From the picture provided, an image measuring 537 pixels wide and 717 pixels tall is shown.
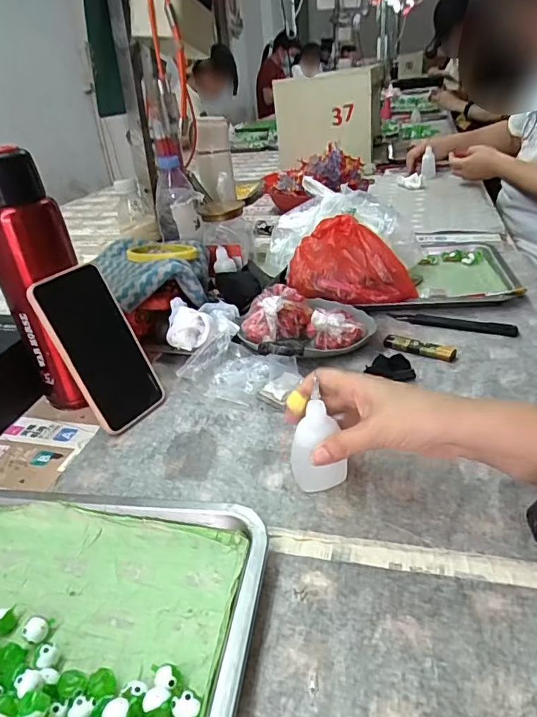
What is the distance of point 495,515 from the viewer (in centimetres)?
35.4

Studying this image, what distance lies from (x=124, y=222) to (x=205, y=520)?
1.695ft

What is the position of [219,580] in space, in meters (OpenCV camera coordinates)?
(-0.034, 0.152, 0.331)

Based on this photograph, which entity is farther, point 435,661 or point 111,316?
point 111,316

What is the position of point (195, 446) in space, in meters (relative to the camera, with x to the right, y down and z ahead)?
(-0.069, 0.084, 0.458)

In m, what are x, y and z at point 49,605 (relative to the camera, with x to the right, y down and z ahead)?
(-0.151, 0.169, 0.331)

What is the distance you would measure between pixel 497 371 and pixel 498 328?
89 mm

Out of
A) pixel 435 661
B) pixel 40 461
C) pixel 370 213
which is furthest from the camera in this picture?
pixel 370 213

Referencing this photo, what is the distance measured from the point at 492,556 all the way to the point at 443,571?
36mm

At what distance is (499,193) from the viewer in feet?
3.741

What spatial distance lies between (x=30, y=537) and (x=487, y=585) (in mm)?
336

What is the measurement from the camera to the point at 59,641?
309 millimetres

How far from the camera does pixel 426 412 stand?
0.333 metres

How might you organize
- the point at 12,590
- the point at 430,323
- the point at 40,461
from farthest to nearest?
1. the point at 430,323
2. the point at 40,461
3. the point at 12,590

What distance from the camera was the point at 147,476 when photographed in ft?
1.413

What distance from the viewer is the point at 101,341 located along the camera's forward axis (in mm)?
486

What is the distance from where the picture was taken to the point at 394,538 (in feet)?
1.143

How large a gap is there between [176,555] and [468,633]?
0.198 metres

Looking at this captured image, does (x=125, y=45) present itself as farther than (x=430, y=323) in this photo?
Yes

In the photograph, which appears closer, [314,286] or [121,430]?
[121,430]

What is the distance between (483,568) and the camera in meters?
0.321

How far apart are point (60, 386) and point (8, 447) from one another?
78 millimetres

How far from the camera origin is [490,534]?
34.1cm
